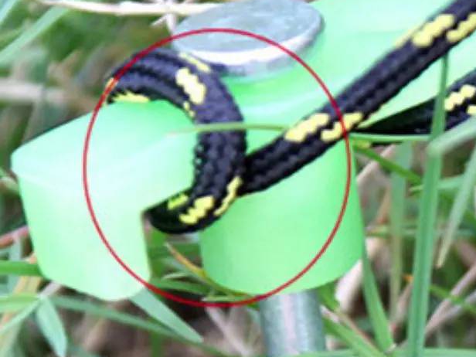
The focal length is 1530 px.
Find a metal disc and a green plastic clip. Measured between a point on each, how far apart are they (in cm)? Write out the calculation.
Metal disc: pixel (246, 48), depth ~ 18.1 cm
Green plastic clip: pixel (255, 219), depth ~ 18.5 cm
Gap across the image ~ 2.0 cm
Depth gap = 18.5 - 18.1 = 0.4 cm
Straight-line distance = sqrt(gap across the image**2 + depth gap**2) = sqrt(2.0**2 + 0.4**2) = 2.0 cm
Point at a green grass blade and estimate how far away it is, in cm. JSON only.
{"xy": [465, 191], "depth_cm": 19.1}
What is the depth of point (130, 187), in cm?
17.2
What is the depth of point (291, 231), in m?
0.185
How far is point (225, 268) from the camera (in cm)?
18.9
